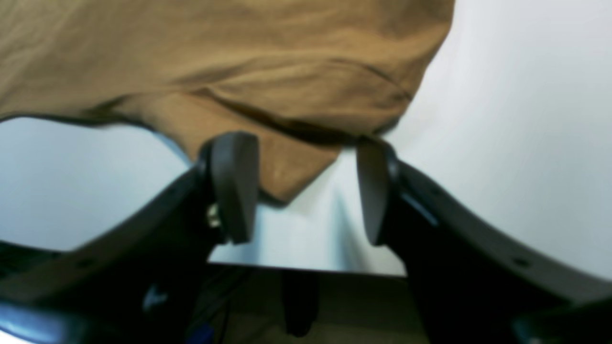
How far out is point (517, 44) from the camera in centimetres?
14.4

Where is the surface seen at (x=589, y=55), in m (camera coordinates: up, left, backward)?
(0.063, -0.152, -0.137)

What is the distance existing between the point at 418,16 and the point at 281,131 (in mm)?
107

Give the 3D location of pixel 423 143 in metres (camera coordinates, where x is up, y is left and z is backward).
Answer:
(0.017, -0.070, -0.156)

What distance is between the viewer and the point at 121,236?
61 millimetres

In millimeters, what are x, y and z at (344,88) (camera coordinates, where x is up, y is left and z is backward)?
(47, -21, -148)

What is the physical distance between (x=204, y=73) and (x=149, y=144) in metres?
0.074

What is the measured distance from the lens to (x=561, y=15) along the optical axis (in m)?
0.139

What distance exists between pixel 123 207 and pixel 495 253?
0.779 feet

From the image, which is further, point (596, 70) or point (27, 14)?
point (27, 14)

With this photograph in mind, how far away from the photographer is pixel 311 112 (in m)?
0.150

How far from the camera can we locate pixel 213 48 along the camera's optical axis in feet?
0.595

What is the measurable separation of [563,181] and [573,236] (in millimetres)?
31

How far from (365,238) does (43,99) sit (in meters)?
0.282

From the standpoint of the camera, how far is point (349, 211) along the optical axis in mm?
166

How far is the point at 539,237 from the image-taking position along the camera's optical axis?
0.144m

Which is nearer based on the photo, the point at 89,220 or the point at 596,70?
the point at 596,70

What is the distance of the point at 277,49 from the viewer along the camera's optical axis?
17.0 cm

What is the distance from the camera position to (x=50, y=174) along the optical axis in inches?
8.62

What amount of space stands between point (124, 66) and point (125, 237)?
0.631ft
